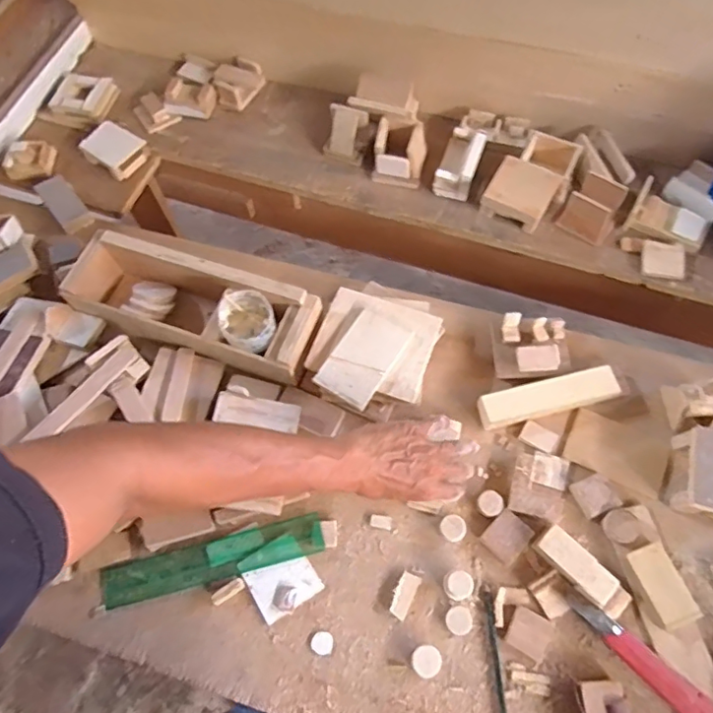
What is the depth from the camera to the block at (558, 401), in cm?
69.0
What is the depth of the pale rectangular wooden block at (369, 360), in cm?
67.3
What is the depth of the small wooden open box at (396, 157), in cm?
82.1
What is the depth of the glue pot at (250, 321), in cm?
69.1
